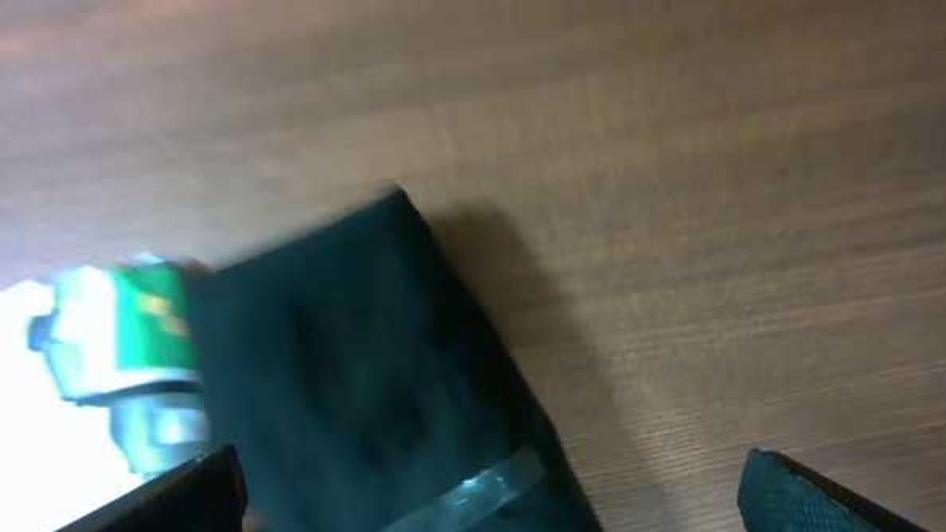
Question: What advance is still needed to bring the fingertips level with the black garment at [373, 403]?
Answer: 66 millimetres

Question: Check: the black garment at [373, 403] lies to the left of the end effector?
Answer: Yes

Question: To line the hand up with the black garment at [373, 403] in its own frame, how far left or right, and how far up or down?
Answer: Left 43 millimetres, down 34 millimetres

